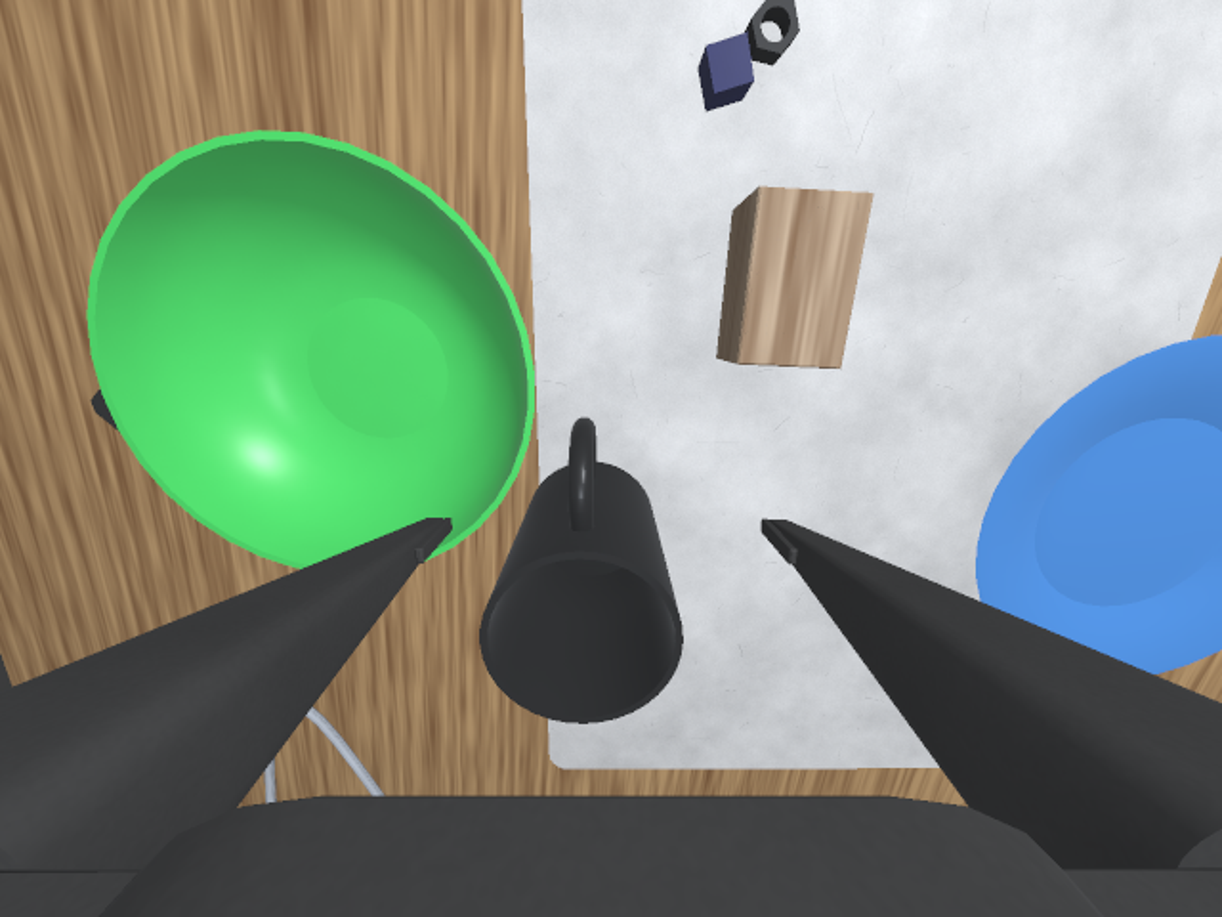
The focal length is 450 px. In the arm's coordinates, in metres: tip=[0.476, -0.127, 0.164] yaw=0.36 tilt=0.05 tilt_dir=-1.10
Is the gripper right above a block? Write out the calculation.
Block: at (791, 276)
Going straight down, the gripper lands at: (606, 427)
Offset right in the image ~ 0.080 m
Offset up in the image ~ 0.077 m
Image right, in the arm's axes = (cos(yaw), sin(yaw)) = (cos(0.36), sin(0.36)) = (0.936, 0.352)
Image up, in the arm's axes = (-sin(yaw), cos(yaw)) = (-0.352, 0.936)
Move = offset right * image right + offset up * image up = 0.080 * (0.936, 0.352) + 0.077 * (-0.352, 0.936) = (0.048, 0.100) m
Goal = tip + move = (0.476, -0.127) + (0.048, 0.100) = (0.524, -0.027) m
Distance to move = sqrt(0.048**2 + 0.100**2) = 0.111 m
Lined up (within 0.02 m)? 0.111 >= 0.02, so no
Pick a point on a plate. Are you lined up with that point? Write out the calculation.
Plate: at (1119, 514)
Going straight down, the gripper lands at: (606, 427)
Offset right in the image ~ 0.310 m
Offset up in the image ~ -0.053 m
Image right, in the arm's axes = (cos(yaw), sin(yaw)) = (cos(0.36), sin(0.36)) = (0.936, 0.352)
Image up, in the arm's axes = (-sin(yaw), cos(yaw)) = (-0.352, 0.936)
Move = offset right * image right + offset up * image up = 0.310 * (0.936, 0.352) + (-0.053) * (-0.352, 0.936) = (0.309, 0.060) m
Goal = tip + move = (0.476, -0.127) + (0.309, 0.060) = (0.785, -0.067) m
Distance to move = sqrt(0.309**2 + 0.060**2) = 0.315 m
Lined up (within 0.02 m)? 0.315 >= 0.02, so no
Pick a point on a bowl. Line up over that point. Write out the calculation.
Bowl: at (308, 346)
Going straight down, the gripper lands at: (606, 427)
Offset right in the image ~ -0.158 m
Offset up in the image ~ 0.045 m
Image right, in the arm's axes = (cos(yaw), sin(yaw)) = (cos(0.36), sin(0.36)) = (0.936, 0.352)
Image up, in the arm's axes = (-sin(yaw), cos(yaw)) = (-0.352, 0.936)
Move = offset right * image right + offset up * image up = -0.158 * (0.936, 0.352) + 0.045 * (-0.352, 0.936) = (-0.164, -0.013) m
Goal = tip + move = (0.476, -0.127) + (-0.164, -0.013) = (0.312, -0.140) m
Distance to move = sqrt((-0.164)**2 + (-0.013)**2) = 0.165 m
Lined up already (within 0.02 m)? 0.165 >= 0.02, so no
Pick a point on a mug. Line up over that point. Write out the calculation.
Mug: at (583, 610)
Going straight down, the gripper lands at: (606, 427)
Offset right in the image ~ -0.012 m
Offset up in the image ~ -0.093 m
Image right, in the arm's axes = (cos(yaw), sin(yaw)) = (cos(0.36), sin(0.36)) = (0.936, 0.352)
Image up, in the arm's axes = (-sin(yaw), cos(yaw)) = (-0.352, 0.936)
Move = offset right * image right + offset up * image up = -0.012 * (0.936, 0.352) + (-0.093) * (-0.352, 0.936) = (0.022, -0.091) m
Goal = tip + move = (0.476, -0.127) + (0.022, -0.091) = (0.498, -0.218) m
Distance to move = sqrt(0.022**2 + (-0.091)**2) = 0.094 m
Lined up already (within 0.02 m)? 0.094 >= 0.02, so no
